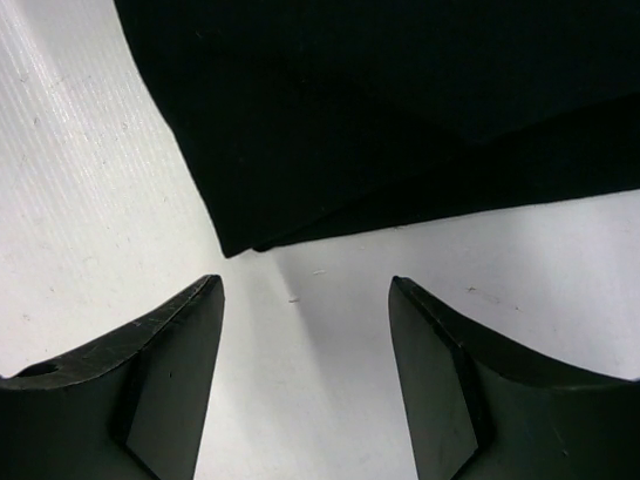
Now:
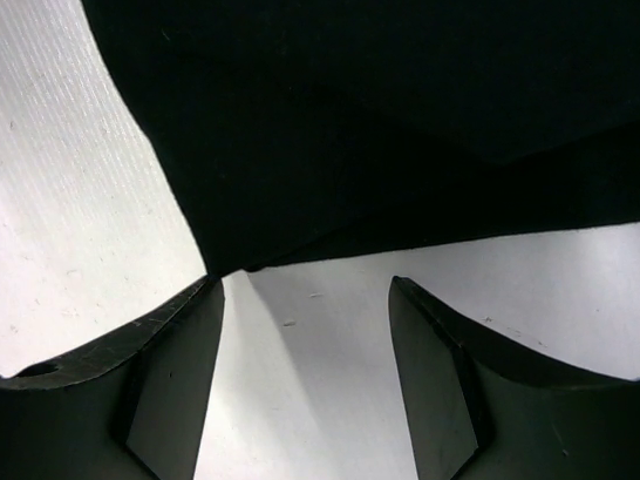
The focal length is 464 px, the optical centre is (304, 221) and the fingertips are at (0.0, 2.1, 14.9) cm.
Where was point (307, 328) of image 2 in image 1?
[310, 303]
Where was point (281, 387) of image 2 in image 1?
[286, 361]
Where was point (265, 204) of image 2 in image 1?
[274, 188]
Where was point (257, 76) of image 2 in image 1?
[268, 74]
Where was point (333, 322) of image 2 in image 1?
[335, 297]
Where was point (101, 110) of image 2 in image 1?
[123, 107]
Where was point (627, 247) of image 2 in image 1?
[587, 219]
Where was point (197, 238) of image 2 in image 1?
[213, 219]
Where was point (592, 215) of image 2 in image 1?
[557, 190]
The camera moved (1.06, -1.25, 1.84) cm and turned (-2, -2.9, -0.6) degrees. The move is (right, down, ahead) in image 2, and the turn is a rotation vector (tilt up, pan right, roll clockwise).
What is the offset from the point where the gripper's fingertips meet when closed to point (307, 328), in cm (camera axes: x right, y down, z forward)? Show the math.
Match in image 1: (310, 303)
Lens distortion: small
Without the rotation = (310, 303) rotated by (2, 2.9, 0.6) degrees = (333, 287)
Parallax in y = 287 - 328 = -41 px
Pixels from centre = 287 - 221 = 66 px
Depth = (focal length · move down - pixels from centre · move ahead) / parallax = (464 · (-1.25) - 66 · 1.84) / (-41) = (-580 - 121.44) / (-41) = -701.44 / (-41) = 17.1 cm
Right of the camera = (x - centre x) · depth / focal length = (307 - 304) · 17.1 / 464 = 0.1 cm
Down from the camera = (y - centre y) · depth / focal length = (328 - 221) · 17.1 / 464 = 3.9 cm
Offset = (right, down, depth) - fingertips = (0.1, 3.9, 17.1) - (0.0, 2.1, 14.9) = (0.1, 1.8, 2.2) cm
Between the fingers? no
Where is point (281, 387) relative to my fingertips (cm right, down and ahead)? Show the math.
Match in image 1: (286, 361)
Lens distortion: small
Without the rotation = (286, 361) rotated by (2, 2.9, 0.6) degrees = (308, 343)
Parallax in y = 343 - 387 = -44 px
Pixels from centre = 343 - 221 = 122 px
Depth = (focal length · move down - pixels from centre · move ahead) / parallax = (464 · (-1.25) - 122 · 1.84) / (-44) = (-580 - 224.48) / (-44) = -804.48 / (-44) = 18.3 cm
Right of the camera = (x - centre x) · depth / focal length = (281 - 304) · 18.3 / 464 = -0.9 cm
Down from the camera = (y - centre y) · depth / focal length = (387 - 221) · 18.3 / 464 = 6.5 cm
Offset = (right, down, depth) - fingertips = (-0.9, 6.5, 18.3) - (0.0, 2.1, 14.9) = (-0.9, 4.4, 3.4) cm
Between the fingers? no
